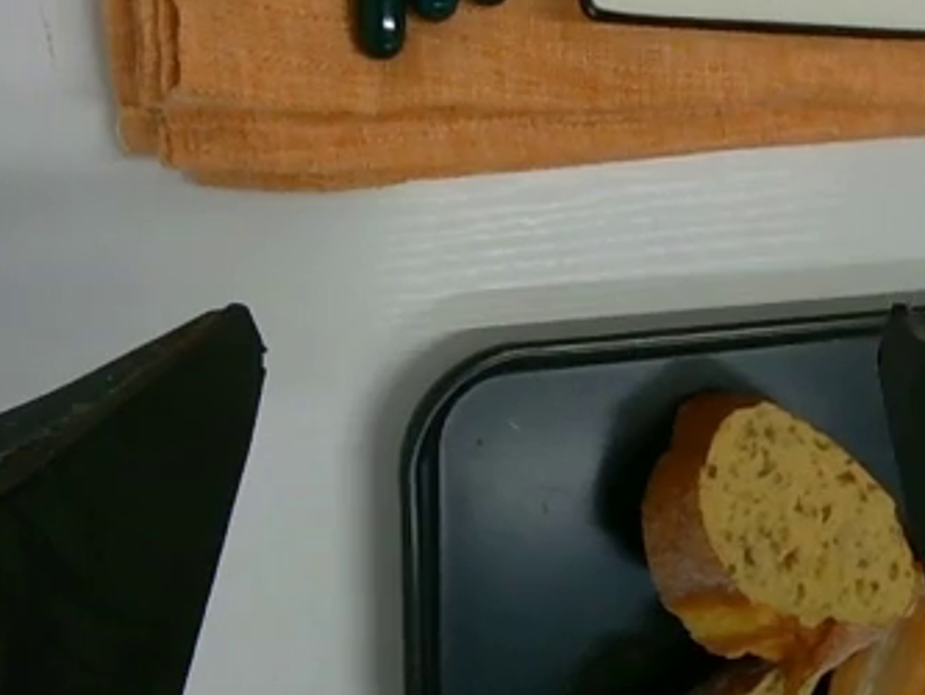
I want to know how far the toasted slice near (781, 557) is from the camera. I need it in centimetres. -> approximately 35.7 centimetres
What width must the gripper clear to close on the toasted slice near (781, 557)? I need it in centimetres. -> approximately 9.7 centimetres
